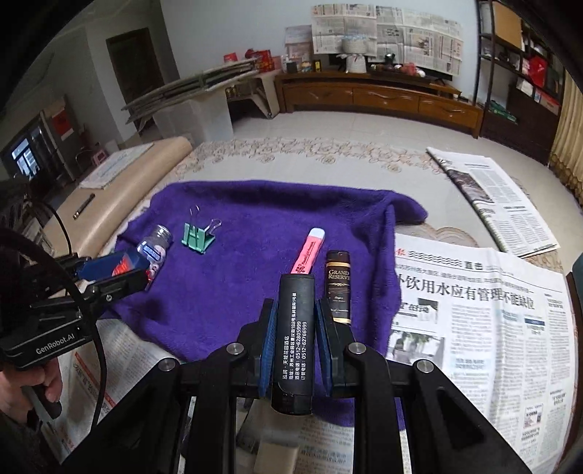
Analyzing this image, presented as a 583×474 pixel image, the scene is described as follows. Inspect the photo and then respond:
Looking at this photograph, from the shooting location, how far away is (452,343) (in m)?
0.15

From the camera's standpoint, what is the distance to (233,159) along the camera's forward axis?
404mm

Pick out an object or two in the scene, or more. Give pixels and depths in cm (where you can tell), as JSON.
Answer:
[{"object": "black tube", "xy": [293, 328], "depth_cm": 10.8}, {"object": "green binder clip", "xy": [198, 235], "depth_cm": 24.6}, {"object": "pink pen", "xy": [309, 252], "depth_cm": 21.6}, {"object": "purple towel", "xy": [262, 226], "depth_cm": 26.3}, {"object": "clear candy bottle", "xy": [155, 244]}, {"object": "dark brown tube", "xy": [337, 288], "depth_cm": 18.9}]

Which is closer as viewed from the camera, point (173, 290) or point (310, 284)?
point (310, 284)

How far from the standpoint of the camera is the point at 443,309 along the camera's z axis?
6.84 inches

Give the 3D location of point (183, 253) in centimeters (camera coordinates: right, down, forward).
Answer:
(-13.8, 0.5, 25.4)

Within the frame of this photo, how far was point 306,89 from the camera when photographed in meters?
1.56

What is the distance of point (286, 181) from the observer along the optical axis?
1.078 ft

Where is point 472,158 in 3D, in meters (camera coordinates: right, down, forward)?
(0.373, -0.191, 0.335)

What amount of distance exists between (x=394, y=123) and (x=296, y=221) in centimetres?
168.3

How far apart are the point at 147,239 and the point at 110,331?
131 millimetres

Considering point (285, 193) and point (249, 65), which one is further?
point (249, 65)

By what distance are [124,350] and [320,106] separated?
207.2 cm

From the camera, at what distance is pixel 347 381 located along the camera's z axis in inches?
2.51

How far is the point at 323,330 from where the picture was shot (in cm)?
9.1

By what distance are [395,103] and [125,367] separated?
205.5 centimetres

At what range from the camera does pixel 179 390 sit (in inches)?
2.21

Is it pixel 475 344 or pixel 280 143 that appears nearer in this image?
pixel 475 344
